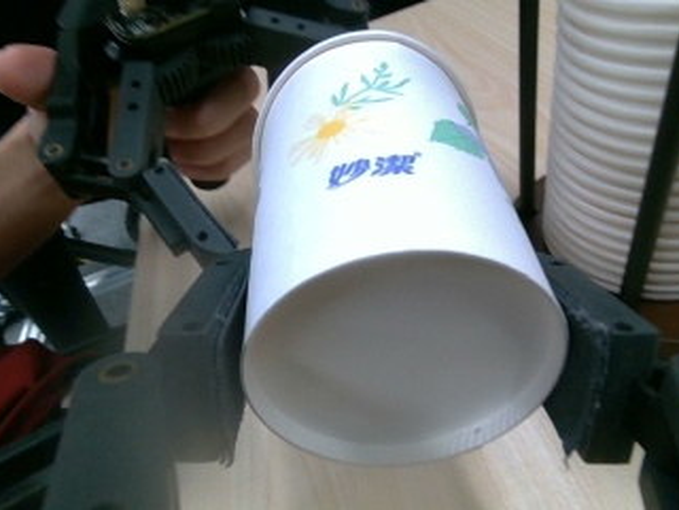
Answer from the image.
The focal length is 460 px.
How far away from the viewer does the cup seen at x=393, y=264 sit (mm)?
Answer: The cup seen at x=393, y=264 sits about 55 millimeters away.
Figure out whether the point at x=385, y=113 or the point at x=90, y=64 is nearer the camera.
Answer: The point at x=385, y=113 is closer to the camera.
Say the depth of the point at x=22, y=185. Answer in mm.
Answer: Approximately 256 millimeters.
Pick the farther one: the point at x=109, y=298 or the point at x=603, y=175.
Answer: My answer is the point at x=109, y=298.
